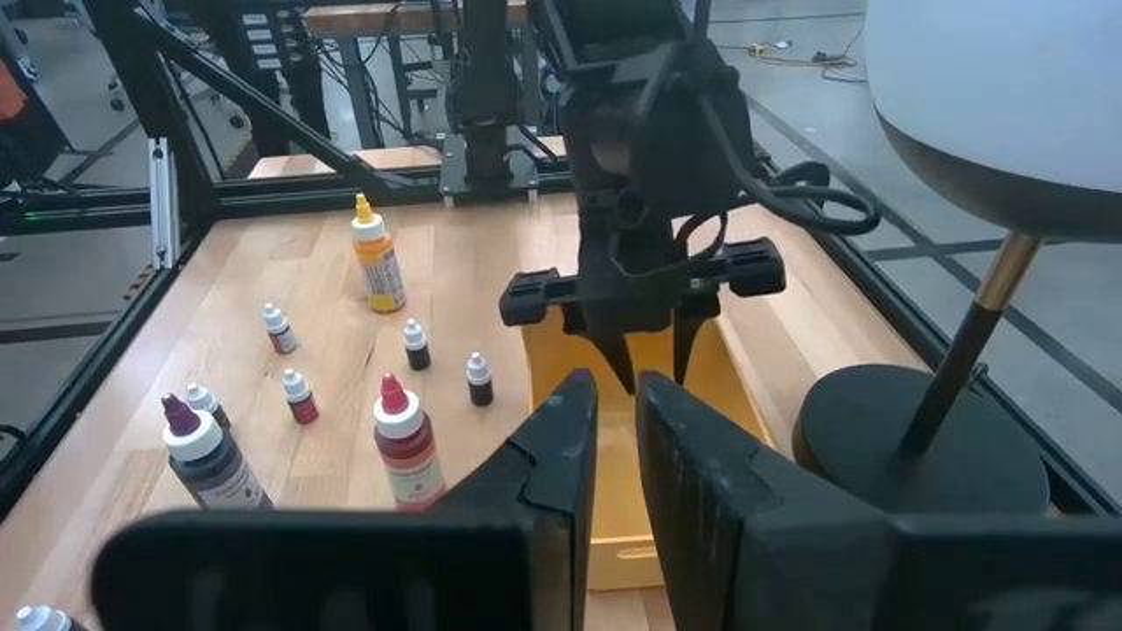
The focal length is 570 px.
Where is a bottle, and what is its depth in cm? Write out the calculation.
Pixel: (376, 253)
Edges: (360, 193), (390, 310)
Span in the image = sqrt((390 - 360)^2 + (310 - 193)^2) = 121 px
Actual span ≈ 11.5 cm
Distance = focal length * actual span / span in the image = 570 * 11.5 / 121 = 54.2 cm
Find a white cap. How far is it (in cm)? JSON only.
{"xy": [477, 361], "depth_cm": 44.8}
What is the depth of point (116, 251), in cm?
225.0
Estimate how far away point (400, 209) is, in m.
0.727
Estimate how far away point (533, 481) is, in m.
0.065
